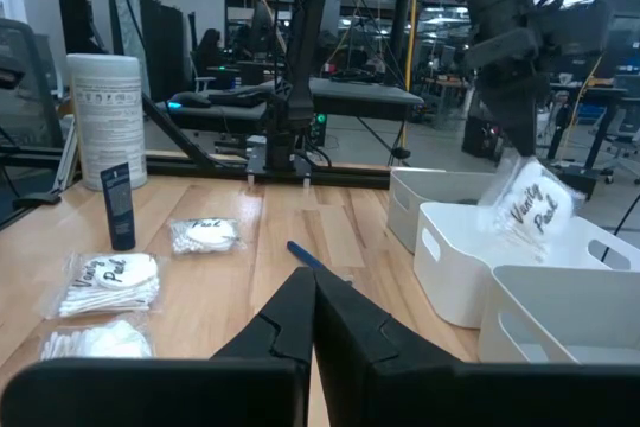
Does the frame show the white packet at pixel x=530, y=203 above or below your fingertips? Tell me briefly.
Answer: In the frame, the white packet at pixel x=530, y=203 is above the fingertips.
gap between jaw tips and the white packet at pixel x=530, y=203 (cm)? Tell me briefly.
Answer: Close to 36.3 centimetres.
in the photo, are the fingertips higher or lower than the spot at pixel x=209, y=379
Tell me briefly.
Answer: The fingertips are higher in the photo.
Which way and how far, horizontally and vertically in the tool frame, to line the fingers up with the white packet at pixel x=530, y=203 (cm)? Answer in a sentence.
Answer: Move 23.8 centimetres right and 6.6 centimetres down.
